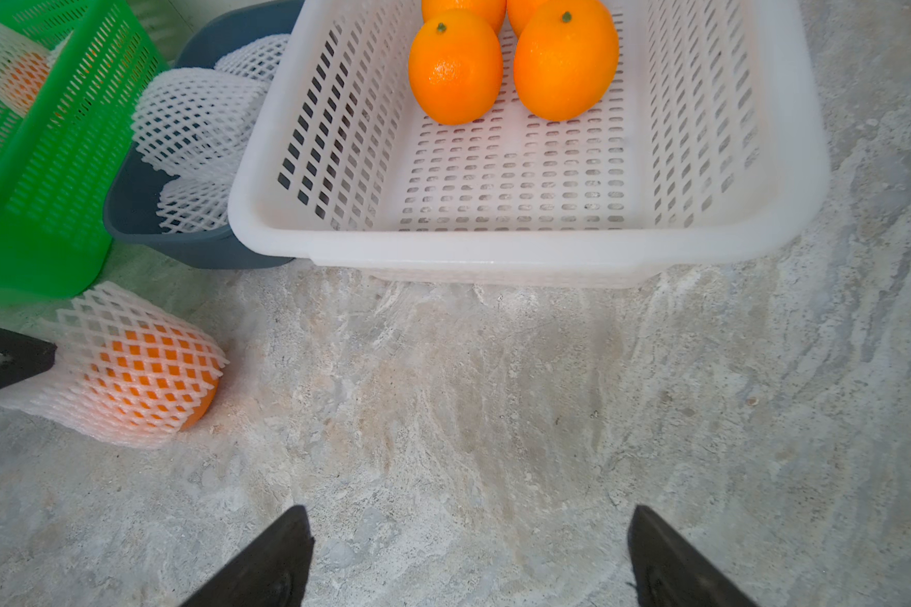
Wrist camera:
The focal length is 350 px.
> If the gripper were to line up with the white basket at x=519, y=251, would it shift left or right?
right
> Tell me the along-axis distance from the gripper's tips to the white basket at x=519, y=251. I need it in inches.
about 3 in
